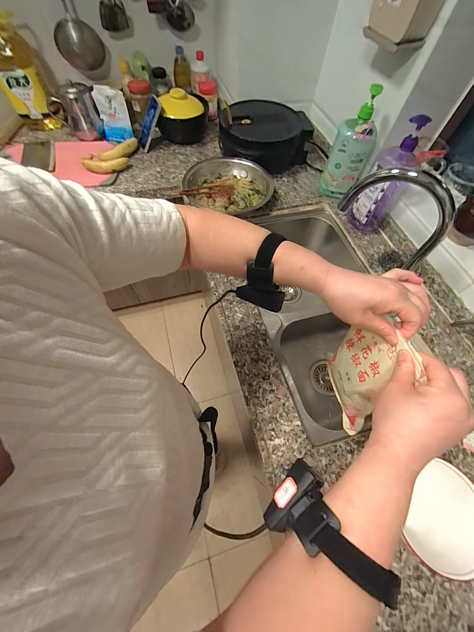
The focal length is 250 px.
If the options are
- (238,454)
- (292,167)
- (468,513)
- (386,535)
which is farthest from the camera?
(238,454)

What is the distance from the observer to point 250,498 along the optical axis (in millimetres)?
1092

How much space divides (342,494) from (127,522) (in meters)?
0.174

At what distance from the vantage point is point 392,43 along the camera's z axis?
61.9 cm

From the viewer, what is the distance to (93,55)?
37.87 inches

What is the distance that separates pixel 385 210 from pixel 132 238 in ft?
2.700

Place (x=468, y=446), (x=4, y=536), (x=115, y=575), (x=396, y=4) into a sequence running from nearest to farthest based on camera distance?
(x=4, y=536) → (x=115, y=575) → (x=468, y=446) → (x=396, y=4)

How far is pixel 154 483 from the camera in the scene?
0.214m

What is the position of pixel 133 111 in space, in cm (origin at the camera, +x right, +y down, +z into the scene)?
(-42.9, -84.8, 102.0)

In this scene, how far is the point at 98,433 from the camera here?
18.7 cm

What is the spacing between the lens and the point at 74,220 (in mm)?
203

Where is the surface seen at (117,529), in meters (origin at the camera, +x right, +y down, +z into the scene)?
(-0.081, 0.145, 0.167)

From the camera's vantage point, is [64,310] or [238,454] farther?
[238,454]

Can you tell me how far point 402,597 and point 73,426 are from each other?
579 mm

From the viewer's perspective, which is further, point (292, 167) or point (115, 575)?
point (292, 167)

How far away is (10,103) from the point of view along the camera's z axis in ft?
3.070

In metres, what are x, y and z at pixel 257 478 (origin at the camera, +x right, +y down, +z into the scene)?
(0.091, 0.740, 1.118)

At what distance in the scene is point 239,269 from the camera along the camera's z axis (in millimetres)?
334

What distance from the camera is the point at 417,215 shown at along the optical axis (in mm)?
740

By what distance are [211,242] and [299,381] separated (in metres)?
0.563

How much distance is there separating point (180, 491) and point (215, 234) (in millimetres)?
303

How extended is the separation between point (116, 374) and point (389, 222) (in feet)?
2.914

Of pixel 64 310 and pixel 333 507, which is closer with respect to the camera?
pixel 64 310
